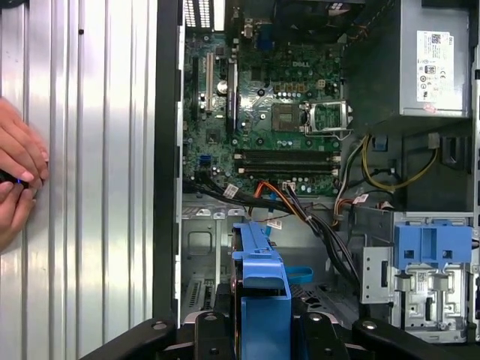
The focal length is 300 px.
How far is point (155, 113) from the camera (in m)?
0.29
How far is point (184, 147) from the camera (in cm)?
44.0
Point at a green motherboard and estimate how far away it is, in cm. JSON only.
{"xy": [286, 76], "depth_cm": 45.7}
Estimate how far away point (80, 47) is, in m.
0.46
